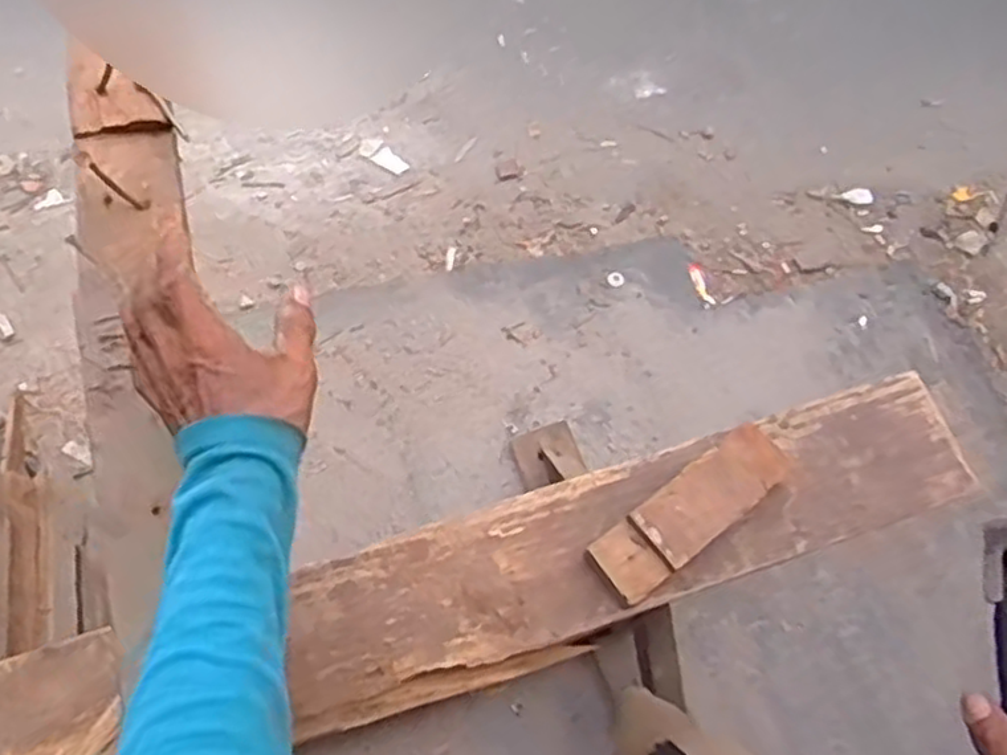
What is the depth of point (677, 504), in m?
0.74
